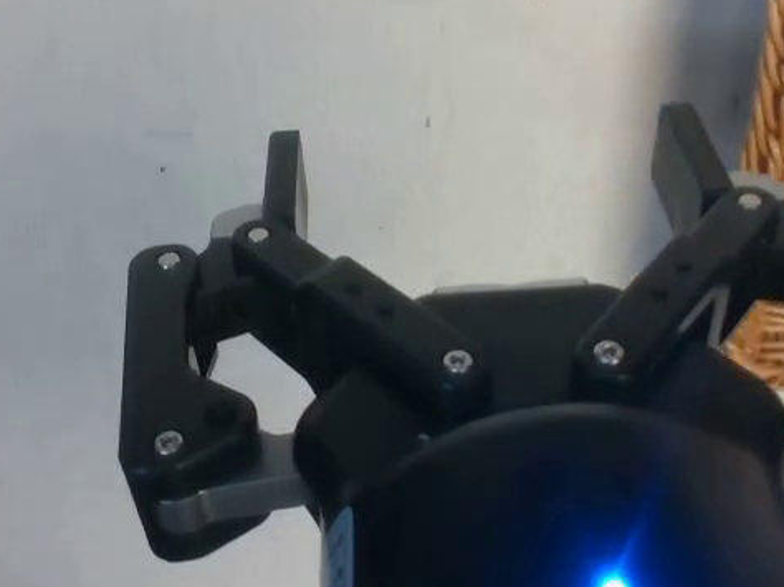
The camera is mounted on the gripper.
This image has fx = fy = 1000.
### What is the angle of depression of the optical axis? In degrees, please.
51

